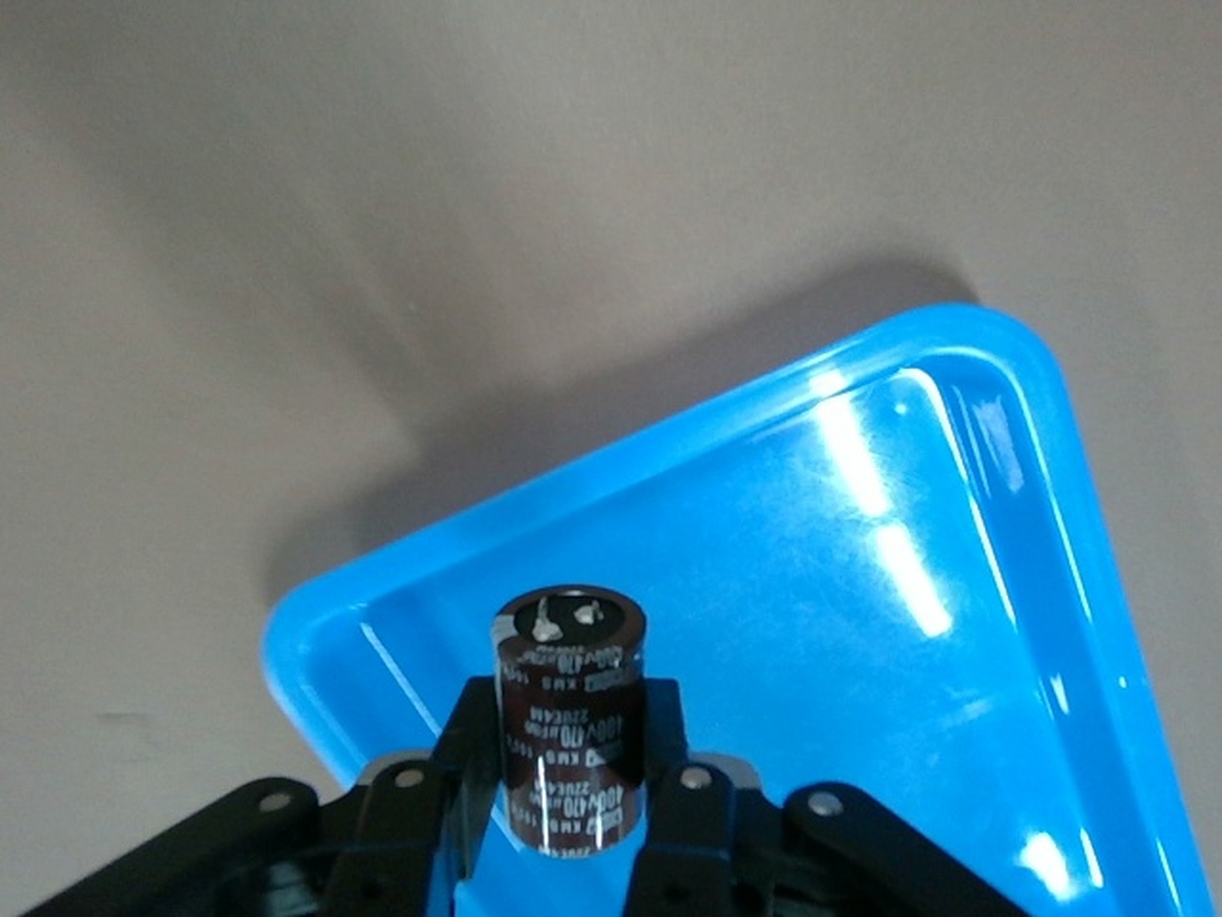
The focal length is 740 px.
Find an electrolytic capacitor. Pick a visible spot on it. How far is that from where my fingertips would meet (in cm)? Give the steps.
Where the fingertips would meet: at (570, 746), depth ≈ 16.4 cm
Electrolytic capacitor: at (568, 738), depth ≈ 13.5 cm
Forward = object depth − fingertip depth = 13.5 − 16.4 = -2.9 cm
Right of the fingertips ≈ 0.1 cm
Down from the fingertips ≈ -1.3 cm
Total distance = √(forward² + right² + down²) = √((-2.9)² + 0.1² + (-1.3)²) = 3.2 cm
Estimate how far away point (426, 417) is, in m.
0.242
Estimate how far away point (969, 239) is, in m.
0.217
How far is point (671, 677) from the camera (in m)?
0.274
